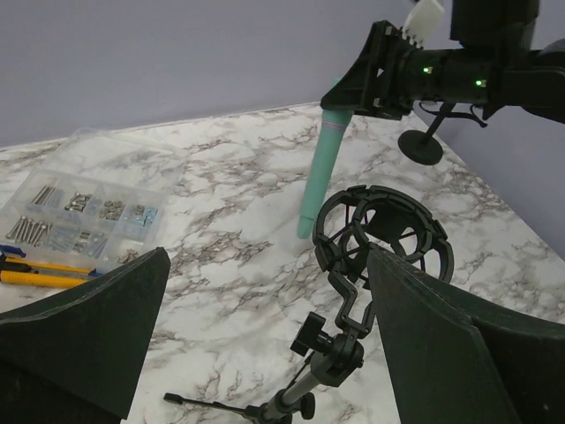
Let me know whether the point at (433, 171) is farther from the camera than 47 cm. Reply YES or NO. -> YES
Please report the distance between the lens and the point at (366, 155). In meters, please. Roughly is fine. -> The depth is 0.77 m.
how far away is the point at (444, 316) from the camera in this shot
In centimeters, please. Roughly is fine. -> About 8 cm from the camera.
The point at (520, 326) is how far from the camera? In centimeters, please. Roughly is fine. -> Maybe 7 cm.
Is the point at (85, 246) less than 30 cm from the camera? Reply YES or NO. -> NO
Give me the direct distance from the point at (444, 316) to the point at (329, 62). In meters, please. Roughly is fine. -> Somewhere around 0.80 m.
